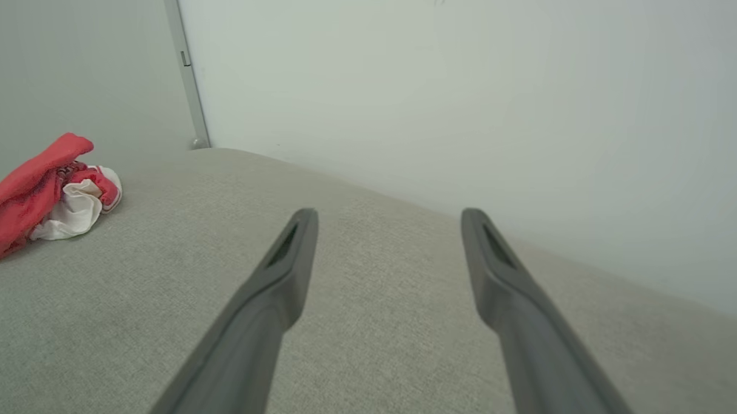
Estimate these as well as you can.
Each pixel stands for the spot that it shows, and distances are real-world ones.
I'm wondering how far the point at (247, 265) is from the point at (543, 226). 18.1 inches
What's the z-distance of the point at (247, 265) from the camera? 14.6 inches
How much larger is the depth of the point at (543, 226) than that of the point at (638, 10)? 6.8 inches
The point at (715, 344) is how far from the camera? 11.9 inches
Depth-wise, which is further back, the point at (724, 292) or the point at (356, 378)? The point at (724, 292)
